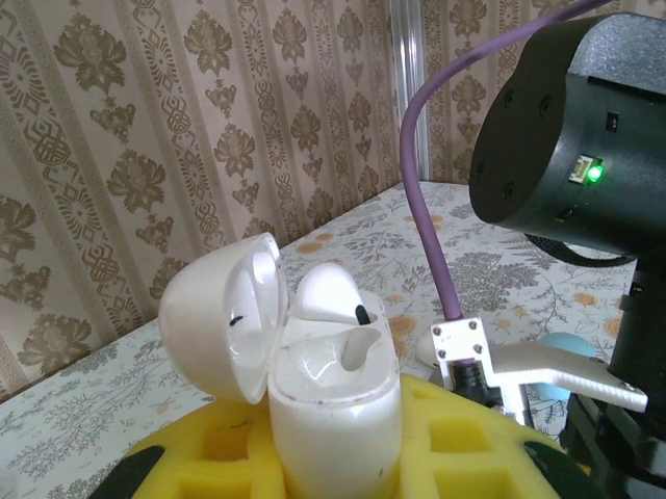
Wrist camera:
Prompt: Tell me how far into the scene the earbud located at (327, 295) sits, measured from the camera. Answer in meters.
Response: roughly 0.079 m

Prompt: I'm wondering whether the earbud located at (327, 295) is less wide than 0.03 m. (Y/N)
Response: Y

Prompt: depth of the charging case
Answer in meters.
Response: roughly 0.062 m

